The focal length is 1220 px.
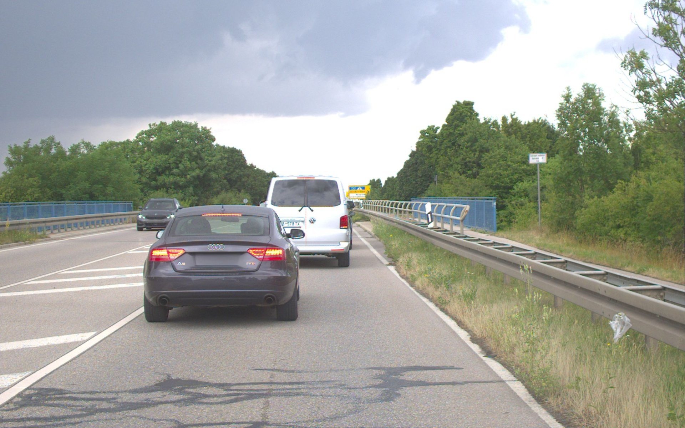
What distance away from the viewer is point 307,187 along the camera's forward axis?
1001 inches

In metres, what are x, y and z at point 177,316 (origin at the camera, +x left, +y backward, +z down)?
(1.98, -14.86, 1.29)

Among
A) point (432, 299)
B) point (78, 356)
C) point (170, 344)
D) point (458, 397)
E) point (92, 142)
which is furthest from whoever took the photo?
point (92, 142)

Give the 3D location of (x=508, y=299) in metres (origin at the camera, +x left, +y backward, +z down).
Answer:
(-2.09, -15.15, 1.11)

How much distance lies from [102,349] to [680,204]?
1831 cm

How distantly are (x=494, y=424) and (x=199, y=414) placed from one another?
6.75 ft

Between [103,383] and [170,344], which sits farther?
[170,344]

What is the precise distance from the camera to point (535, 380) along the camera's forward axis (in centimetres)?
944

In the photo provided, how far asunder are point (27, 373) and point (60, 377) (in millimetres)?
431

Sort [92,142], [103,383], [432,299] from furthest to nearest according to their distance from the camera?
[92,142] > [432,299] > [103,383]

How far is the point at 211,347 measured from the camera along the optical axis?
1241 cm

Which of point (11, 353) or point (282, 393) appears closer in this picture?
point (282, 393)

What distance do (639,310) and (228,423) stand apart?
3.26m

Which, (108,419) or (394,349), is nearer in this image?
(108,419)

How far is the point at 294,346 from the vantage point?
1244 centimetres

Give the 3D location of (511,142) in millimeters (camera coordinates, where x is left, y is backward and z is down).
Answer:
(-10679, -76100, -4163)

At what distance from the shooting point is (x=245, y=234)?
13938mm

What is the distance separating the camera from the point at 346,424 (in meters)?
8.15

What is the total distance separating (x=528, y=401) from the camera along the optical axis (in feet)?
30.1

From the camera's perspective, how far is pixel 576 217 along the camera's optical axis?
36.0m

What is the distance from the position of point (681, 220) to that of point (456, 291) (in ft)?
39.1

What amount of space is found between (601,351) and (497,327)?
3009 millimetres

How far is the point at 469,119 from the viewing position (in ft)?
258
